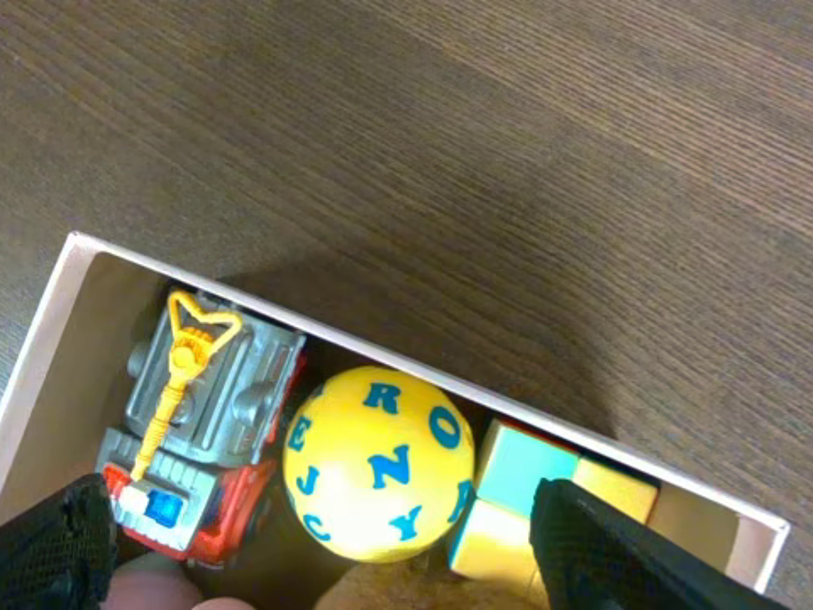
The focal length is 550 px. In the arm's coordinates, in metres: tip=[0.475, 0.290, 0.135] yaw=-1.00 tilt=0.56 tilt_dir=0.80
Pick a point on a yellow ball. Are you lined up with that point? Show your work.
Yellow ball: pixel (376, 463)
Going straight down, the gripper lands at: (364, 444)
Offset right in the picture ≈ 0.003 m
Offset up in the picture ≈ -0.006 m
Picture right, in the arm's axes = (cos(yaw), sin(yaw)) = (cos(-1.00), sin(-1.00)) = (0.540, -0.841)
Picture up, in the arm's axes = (-sin(yaw), cos(yaw)) = (0.841, 0.540)
Move = offset right * picture right + offset up * picture up = 0.003 * (0.540, -0.841) + (-0.006) * (0.841, 0.540) = (-0.003, -0.006) m
Target = tip + move = (0.475, 0.290) + (-0.003, -0.006) = (0.472, 0.284) m
Distance to move = sqrt((-0.003)^2 + (-0.006)^2) = 0.007 m
Lined up (within 0.02 m)? 0.007 < 0.02, so yes
